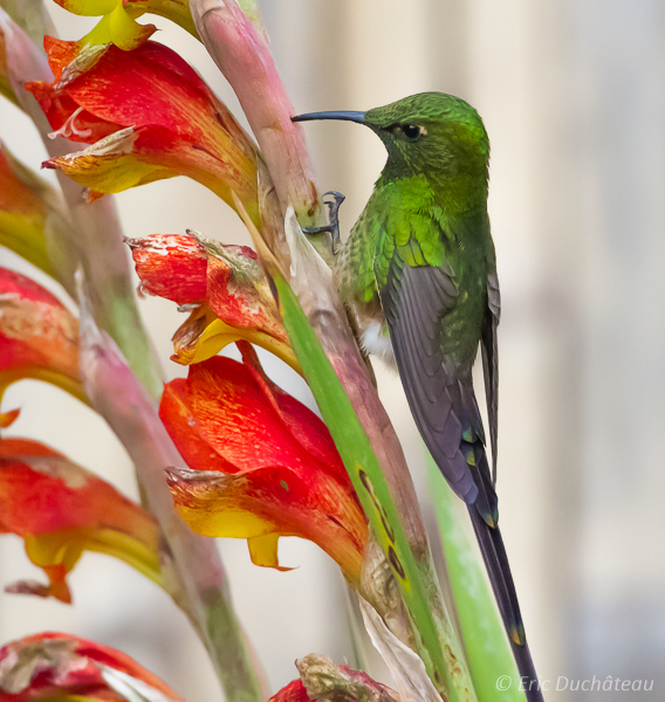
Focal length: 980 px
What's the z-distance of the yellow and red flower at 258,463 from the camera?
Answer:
The yellow and red flower at 258,463 sits about 19.5 centimeters away.
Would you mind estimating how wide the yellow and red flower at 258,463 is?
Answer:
Around 3.4 centimeters across.
